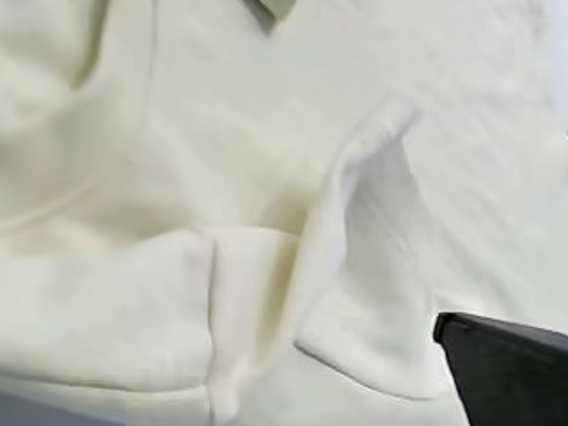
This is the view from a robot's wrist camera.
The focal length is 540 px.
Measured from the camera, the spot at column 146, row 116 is 12 centimeters away.
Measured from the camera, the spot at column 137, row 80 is 12 centimeters away.
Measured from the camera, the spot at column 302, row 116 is 18 centimeters away.
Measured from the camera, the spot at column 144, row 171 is 12 centimeters away.
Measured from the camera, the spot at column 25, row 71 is 10 centimeters away.
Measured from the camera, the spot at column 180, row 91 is 14 centimeters away.
